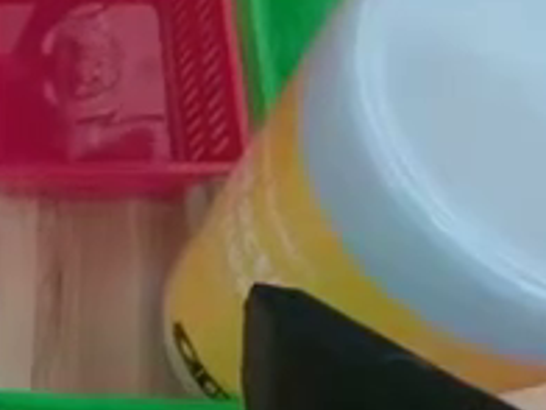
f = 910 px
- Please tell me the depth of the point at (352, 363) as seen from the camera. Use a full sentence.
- Seen from the camera, the point at (352, 363) lies at a depth of 3.4 in.
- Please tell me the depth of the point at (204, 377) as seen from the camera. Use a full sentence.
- Seen from the camera, the point at (204, 377) lies at a depth of 13.6 in.
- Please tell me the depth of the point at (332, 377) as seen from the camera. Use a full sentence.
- Seen from the camera, the point at (332, 377) lies at a depth of 3.3 in.
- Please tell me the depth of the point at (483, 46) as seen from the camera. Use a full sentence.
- Seen from the camera, the point at (483, 46) lies at a depth of 8.1 in.
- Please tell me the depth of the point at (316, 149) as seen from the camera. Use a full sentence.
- Seen from the camera, the point at (316, 149) lies at a depth of 8.3 in.
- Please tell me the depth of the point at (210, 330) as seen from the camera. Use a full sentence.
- Seen from the camera, the point at (210, 330) lies at a depth of 12.4 in.
